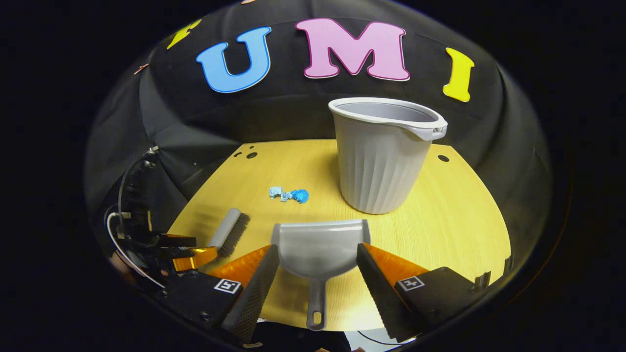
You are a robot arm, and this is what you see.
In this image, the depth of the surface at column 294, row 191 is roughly 16.0 inches.
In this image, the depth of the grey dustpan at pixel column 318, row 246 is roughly 11.3 inches.
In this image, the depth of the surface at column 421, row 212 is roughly 12.1 inches.
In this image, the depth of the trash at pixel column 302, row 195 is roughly 15.5 inches.
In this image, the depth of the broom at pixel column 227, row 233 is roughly 11.3 inches.
